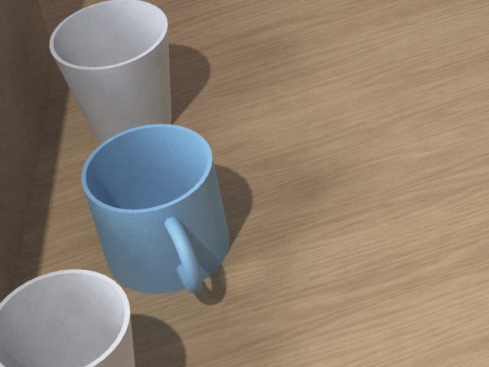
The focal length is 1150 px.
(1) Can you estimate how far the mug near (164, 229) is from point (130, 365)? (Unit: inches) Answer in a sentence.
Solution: That's roughly 4.3in.
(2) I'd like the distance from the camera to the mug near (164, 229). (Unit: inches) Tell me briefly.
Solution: 29.6in or so.
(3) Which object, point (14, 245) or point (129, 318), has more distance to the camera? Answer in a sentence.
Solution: Point (14, 245) sits farther back.
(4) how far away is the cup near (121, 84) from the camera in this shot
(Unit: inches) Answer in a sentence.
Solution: It's roughly 33.7in from the lens.
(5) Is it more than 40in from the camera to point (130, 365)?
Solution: No.
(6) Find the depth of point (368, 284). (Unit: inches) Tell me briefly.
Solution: Roughly 30.3in from the viewpoint.
